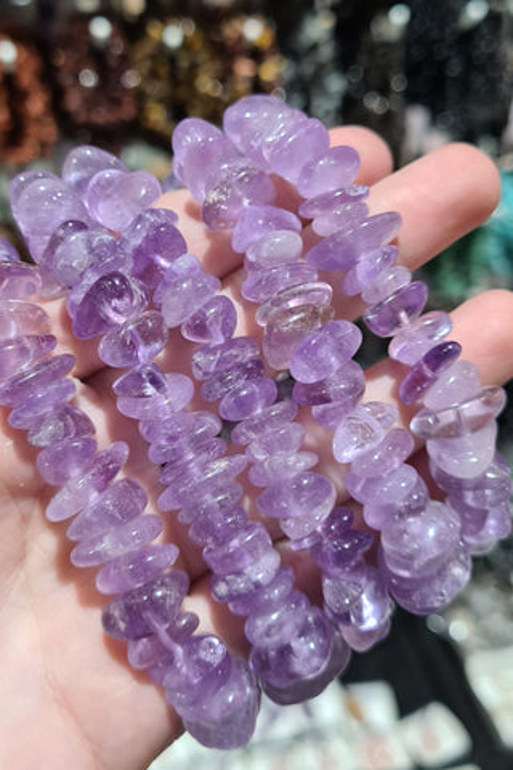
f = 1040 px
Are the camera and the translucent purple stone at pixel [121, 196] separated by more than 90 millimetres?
Yes
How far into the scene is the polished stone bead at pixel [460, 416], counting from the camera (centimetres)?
17.6 centimetres
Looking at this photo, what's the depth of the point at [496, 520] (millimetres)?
191 millimetres
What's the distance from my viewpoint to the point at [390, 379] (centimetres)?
20.1 centimetres
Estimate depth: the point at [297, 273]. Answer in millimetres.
182 millimetres
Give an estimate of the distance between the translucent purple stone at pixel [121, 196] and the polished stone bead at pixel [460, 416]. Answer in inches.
2.9 inches
